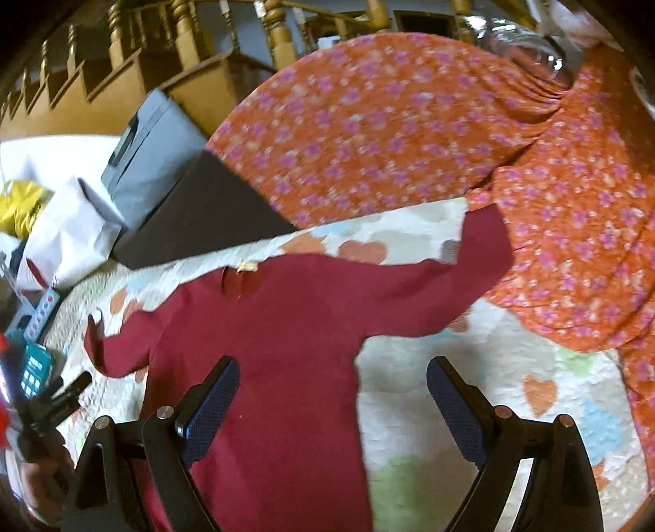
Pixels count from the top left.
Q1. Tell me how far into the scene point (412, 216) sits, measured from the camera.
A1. 49.1cm

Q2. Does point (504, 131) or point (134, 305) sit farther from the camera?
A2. Point (134, 305)

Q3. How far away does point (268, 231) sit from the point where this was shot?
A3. 56.9cm

